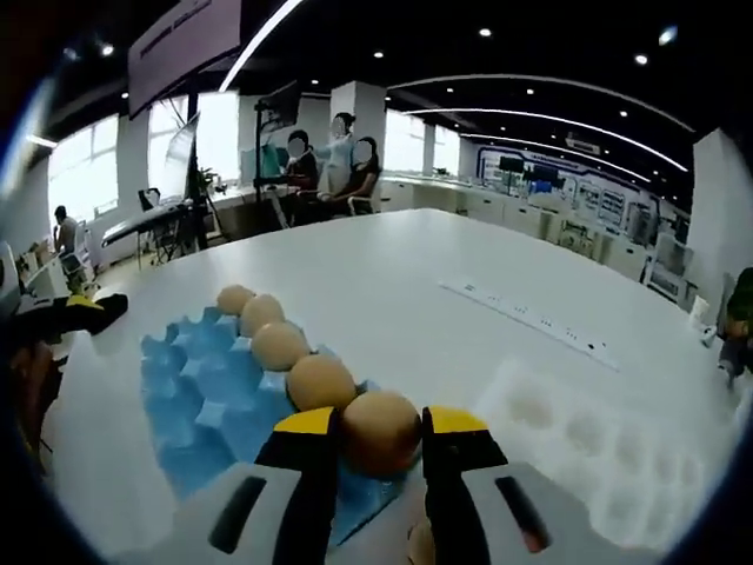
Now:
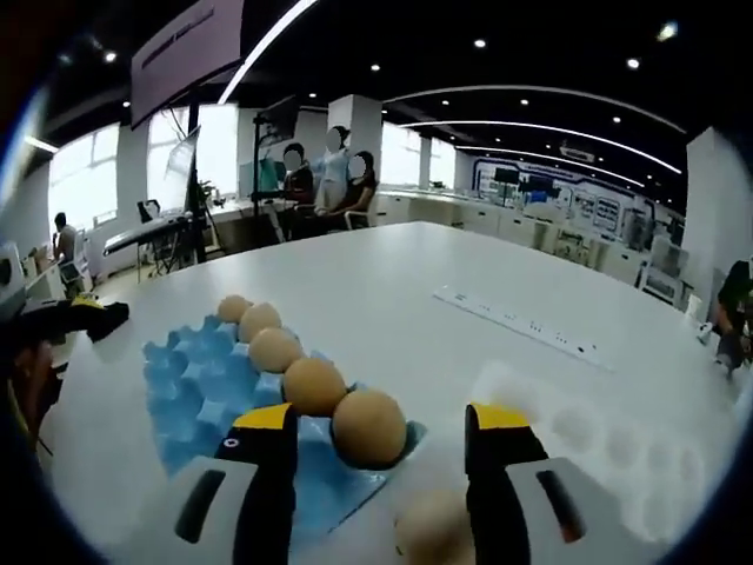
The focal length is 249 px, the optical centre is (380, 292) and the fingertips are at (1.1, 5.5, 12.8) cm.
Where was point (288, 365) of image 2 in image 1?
[294, 362]
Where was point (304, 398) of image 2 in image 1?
[311, 398]
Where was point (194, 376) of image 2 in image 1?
[193, 373]
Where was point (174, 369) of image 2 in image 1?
[173, 365]
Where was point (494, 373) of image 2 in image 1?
[507, 372]
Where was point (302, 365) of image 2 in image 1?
[309, 362]
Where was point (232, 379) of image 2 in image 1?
[233, 377]
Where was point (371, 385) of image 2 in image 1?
[384, 384]
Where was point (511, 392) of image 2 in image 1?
[524, 392]
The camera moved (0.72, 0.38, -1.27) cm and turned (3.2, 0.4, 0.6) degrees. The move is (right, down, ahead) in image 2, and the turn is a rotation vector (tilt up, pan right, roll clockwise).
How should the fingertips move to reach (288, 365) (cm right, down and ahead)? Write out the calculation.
Match in image 1: (294, 362)
Lens distortion: small
Corrected for the turn = (294, 362) rotated by (-3.2, -0.4, -0.6) degrees = (291, 378)
Parallax in y = 378 - 365 = 13 px
Pixels from centre = 378 - 292 = 86 px
Depth = (focal length × move down - pixels from centre × move ahead) / parallax = (249 × 0.38 - 86 × (-1.27)) / 13 = (94.62 - (-109.22)) / 13 = 203.84 / 13 = 15.7 cm
Right of the camera ≈ -6.3 cm
Down from the camera ≈ 5.0 cm
Offset = (right, down, depth) - fingertips = (-6.3, 5.0, 15.7) - (1.1, 5.5, 12.8) = (-7.4, -0.5, 2.9) cm
Between the fingers? no
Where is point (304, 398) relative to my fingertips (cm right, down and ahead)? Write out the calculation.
Match in image 1: (311, 398)
Lens distortion: small
Corrected for the turn = (311, 398) rotated by (-3.2, -0.4, -0.6) degrees = (309, 416)
Parallax in y = 416 - 398 = 18 px
Pixels from centre = 416 - 292 = 124 px
Depth = (focal length × move down - pixels from centre × move ahead) / parallax = (249 × 0.38 - 124 × (-1.27)) / 18 = (94.62 - (-157.48)) / 18 = 252.1 / 18 = 14.0 cm
Right of the camera ≈ -4.8 cm
Down from the camera ≈ 6.6 cm
Offset = (right, down, depth) - fingertips = (-4.8, 6.6, 14.0) - (1.1, 5.5, 12.8) = (-5.9, 1.1, 1.2) cm
Between the fingers? no
